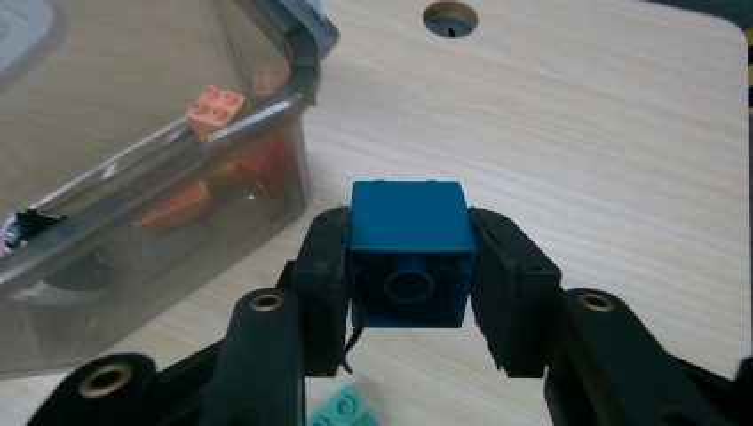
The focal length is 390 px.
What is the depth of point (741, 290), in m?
0.246
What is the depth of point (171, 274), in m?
0.211
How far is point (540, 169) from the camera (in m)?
0.283
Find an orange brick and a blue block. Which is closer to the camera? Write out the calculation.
Orange brick: pixel (217, 109), depth ≈ 27.5 cm
Blue block: pixel (411, 244), depth ≈ 8.8 cm
Comparison: 8.8 < 27.5
Closer to the camera: blue block
